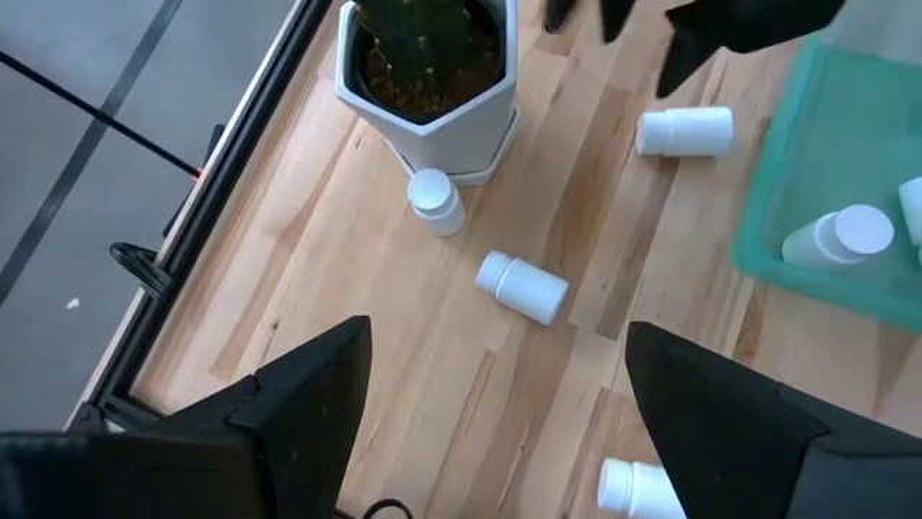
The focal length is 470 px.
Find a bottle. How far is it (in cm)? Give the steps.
Location: (523, 287)
Endpoints: (482, 266), (559, 305)
Size in the image = √((559 - 482)² + (305 - 266)²) = 86 px
Physical size ≈ 7.0 cm
Distance = focal length · physical size / size in the image = 470 · 7.0 / 86 = 38.3 cm
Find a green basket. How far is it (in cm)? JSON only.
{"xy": [843, 144], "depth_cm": 40.5}
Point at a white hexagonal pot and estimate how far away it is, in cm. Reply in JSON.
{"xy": [458, 144], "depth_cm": 35.8}
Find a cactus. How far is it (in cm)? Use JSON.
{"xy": [418, 28], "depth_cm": 28.1}
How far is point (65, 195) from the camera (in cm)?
155.3
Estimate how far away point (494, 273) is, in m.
0.387
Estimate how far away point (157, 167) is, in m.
1.528
